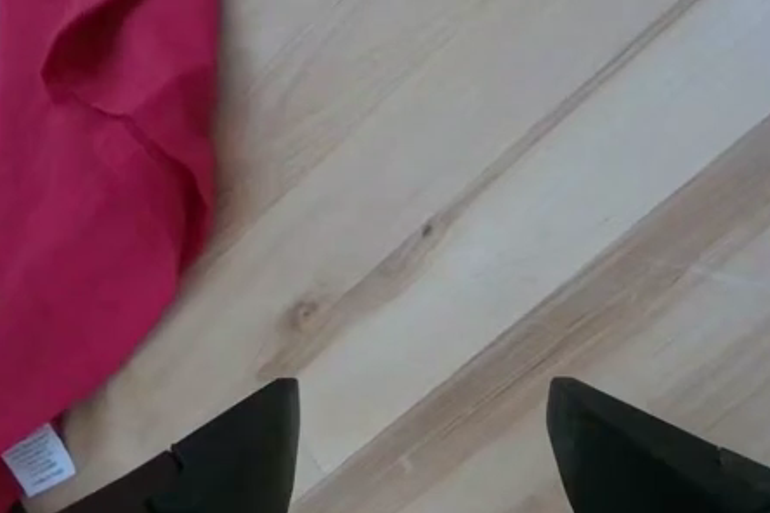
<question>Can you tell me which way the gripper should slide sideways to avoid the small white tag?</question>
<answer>right</answer>
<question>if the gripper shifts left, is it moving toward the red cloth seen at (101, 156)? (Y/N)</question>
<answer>Y</answer>
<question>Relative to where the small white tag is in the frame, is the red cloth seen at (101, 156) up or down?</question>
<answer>up</answer>
